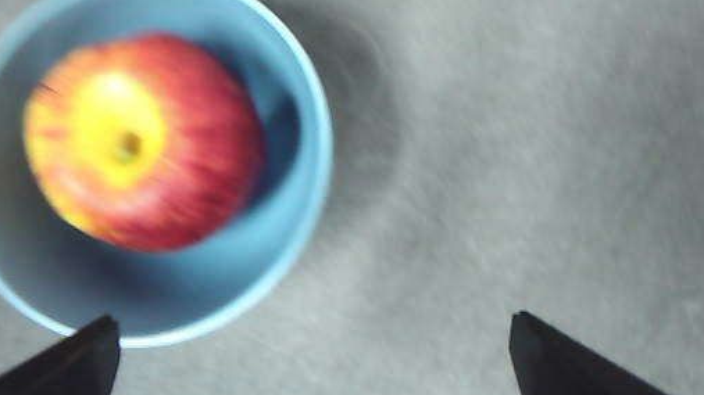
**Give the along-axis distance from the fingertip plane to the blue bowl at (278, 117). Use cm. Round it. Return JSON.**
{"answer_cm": 13}

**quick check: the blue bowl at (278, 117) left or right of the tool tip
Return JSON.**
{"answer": "left"}

